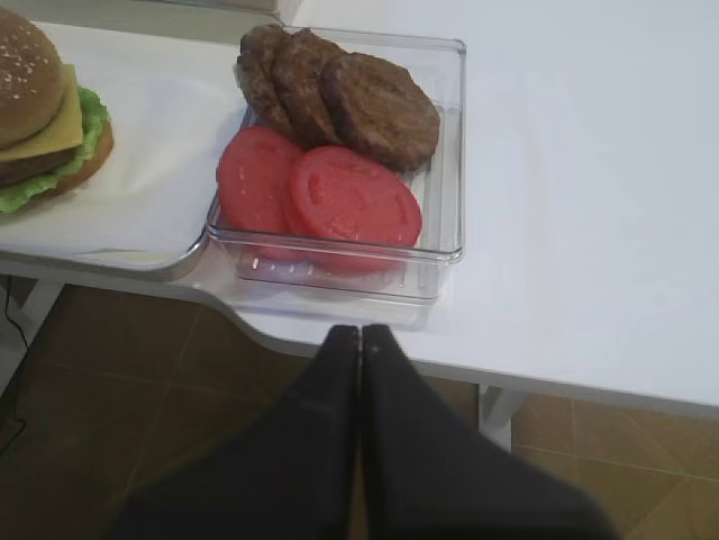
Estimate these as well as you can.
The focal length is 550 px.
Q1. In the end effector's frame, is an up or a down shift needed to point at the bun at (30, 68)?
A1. Up

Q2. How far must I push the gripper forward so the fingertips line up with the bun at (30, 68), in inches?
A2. ~9.3 inches

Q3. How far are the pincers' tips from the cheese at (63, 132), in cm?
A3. ~29.6 centimeters

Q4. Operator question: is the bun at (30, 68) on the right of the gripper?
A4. No

